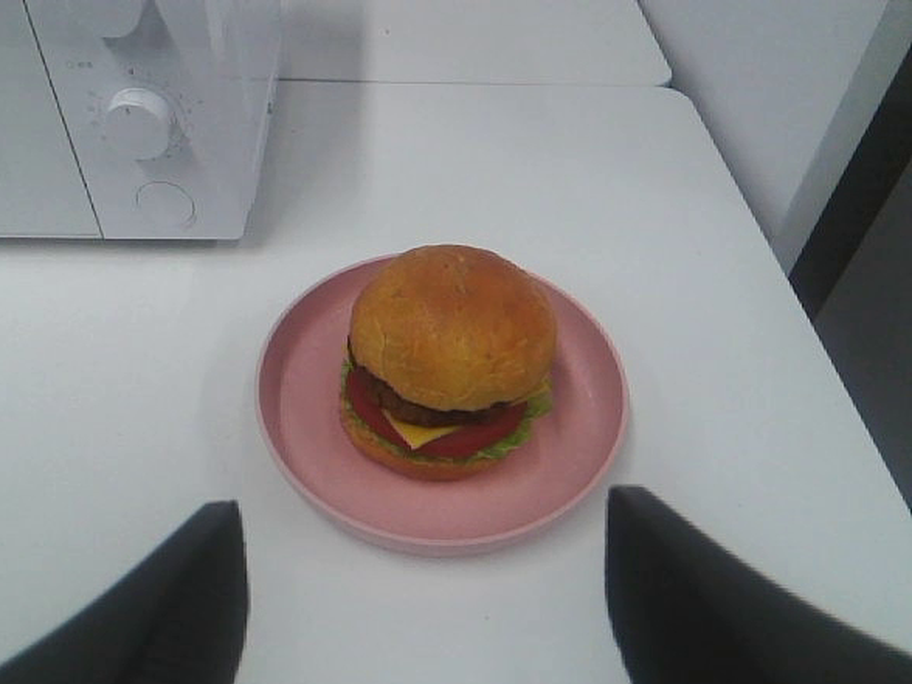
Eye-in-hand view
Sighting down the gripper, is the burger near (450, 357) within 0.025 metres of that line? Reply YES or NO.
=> NO
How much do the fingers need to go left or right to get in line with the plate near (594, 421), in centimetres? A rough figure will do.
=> right: 10 centimetres
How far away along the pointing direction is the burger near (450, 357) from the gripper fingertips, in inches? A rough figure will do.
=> roughly 9 inches
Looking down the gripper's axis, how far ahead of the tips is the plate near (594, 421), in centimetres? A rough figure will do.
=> roughly 29 centimetres
